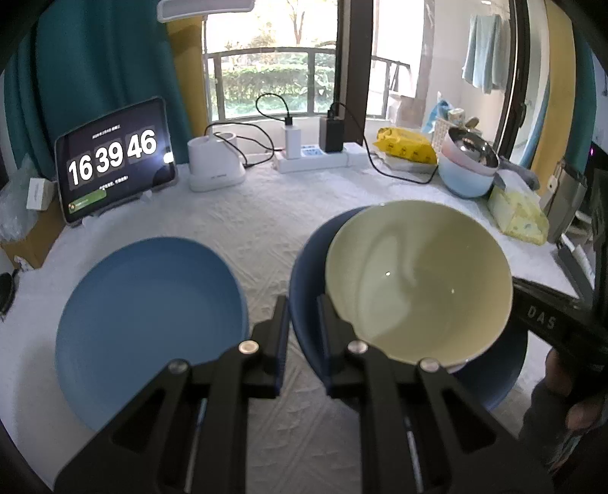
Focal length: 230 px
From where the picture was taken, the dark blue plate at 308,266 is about 13.6 centimetres away.
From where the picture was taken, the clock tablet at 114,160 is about 29.7 centimetres away.
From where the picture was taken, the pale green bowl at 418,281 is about 16.6 centimetres away.
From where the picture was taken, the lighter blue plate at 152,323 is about 17.6 centimetres away.
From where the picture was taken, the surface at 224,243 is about 27.1 centimetres away.
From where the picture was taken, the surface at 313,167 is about 42.2 centimetres away.
